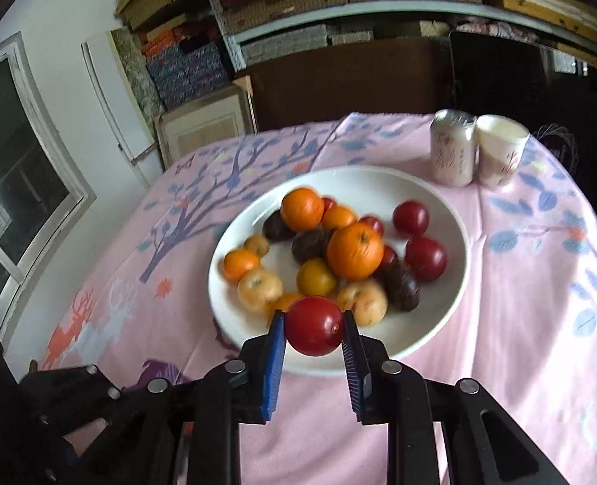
Camera-to-point (447, 329) range? 18.2 centimeters
In terms of distance from the camera, does the pale can at (452, 150) exceed the white plate at (448, 311)? Write 1 for yes and 0 for no. 1
is the white cup at (501, 150) nearer to camera compared to the round counter at (524, 302)
Write 1 for yes and 0 for no. 0
What's the distance from my viewpoint to point (243, 79)? 97.8 centimeters
